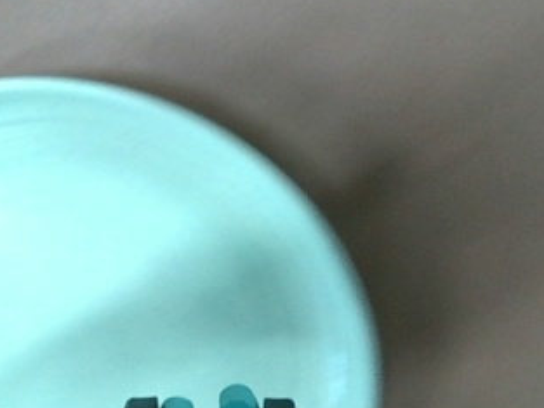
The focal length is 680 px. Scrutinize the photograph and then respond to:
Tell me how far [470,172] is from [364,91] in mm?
44

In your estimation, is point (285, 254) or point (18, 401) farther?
point (18, 401)

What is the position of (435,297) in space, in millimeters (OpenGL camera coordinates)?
(55, -32, -231)

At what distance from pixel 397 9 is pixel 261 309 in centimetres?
10.5

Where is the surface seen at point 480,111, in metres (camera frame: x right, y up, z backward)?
(0.066, 0.029, -0.213)

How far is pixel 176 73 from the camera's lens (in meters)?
0.210

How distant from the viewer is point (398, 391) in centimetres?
24.1

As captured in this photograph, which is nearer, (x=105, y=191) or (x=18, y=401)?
(x=105, y=191)

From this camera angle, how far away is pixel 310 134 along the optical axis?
0.215 metres

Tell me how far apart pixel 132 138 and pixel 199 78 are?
2.9cm

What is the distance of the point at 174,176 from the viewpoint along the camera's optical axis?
210 mm

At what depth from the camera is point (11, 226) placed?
21.8 cm

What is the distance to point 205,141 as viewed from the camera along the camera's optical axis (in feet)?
0.627

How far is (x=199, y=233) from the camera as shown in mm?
218

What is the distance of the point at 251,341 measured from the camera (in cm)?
22.9

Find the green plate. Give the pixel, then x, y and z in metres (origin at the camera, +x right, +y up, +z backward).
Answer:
(2, 280), at (-0.091, -0.026, -0.224)

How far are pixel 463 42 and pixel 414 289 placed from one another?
0.082 meters
